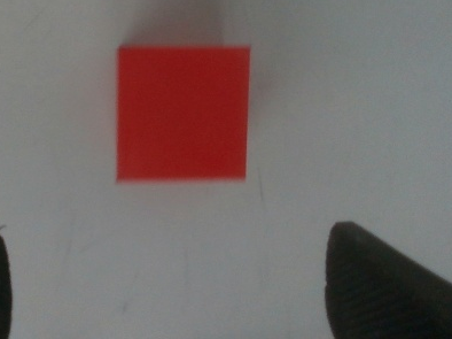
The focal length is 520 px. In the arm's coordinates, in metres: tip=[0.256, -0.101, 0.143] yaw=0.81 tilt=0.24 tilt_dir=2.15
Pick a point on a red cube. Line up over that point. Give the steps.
Red cube: pixel (182, 84)
Where the gripper would land: (154, 179)
Gap right in the image: about 0.011 m
Gap up in the image: about 0.036 m
Image right, in the arm's axes = (cos(yaw), sin(yaw)) = (cos(0.81), sin(0.81)) = (0.689, 0.724)
Image up, in the arm's axes = (-sin(yaw), cos(yaw)) = (-0.724, 0.689)
Move = gap right * image right + gap up * image up = 0.011 * (0.689, 0.724) + 0.036 * (-0.724, 0.689) = (-0.018, 0.033) m
New position = tip + move = (0.256, -0.101) + (-0.018, 0.033) = (0.238, -0.068) m
Length of the move = sqrt((-0.018)^2 + 0.033^2) = 0.038 m
Lined up to begin with (within 0.02 m)? 0.038 >= 0.02, so no
